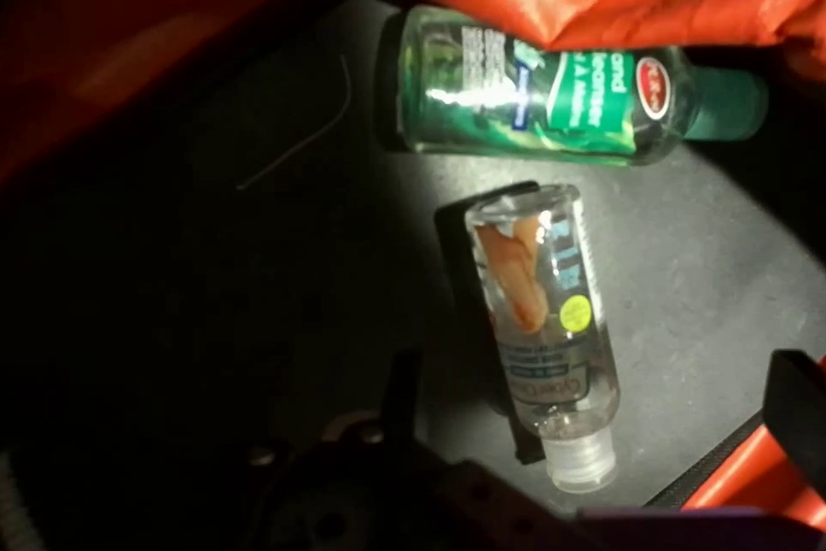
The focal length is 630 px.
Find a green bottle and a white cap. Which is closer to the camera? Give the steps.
Green bottle: at (500, 99), depth ≈ 16.9 cm
White cap: at (579, 458), depth ≈ 20.1 cm
Compare the depths: 16.9 < 20.1
Answer: green bottle
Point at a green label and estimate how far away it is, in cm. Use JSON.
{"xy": [587, 101], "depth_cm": 17.6}
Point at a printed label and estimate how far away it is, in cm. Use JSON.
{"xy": [652, 75], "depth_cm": 18.2}
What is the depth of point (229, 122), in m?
0.173
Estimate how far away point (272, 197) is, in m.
0.181
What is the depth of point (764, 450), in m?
0.255
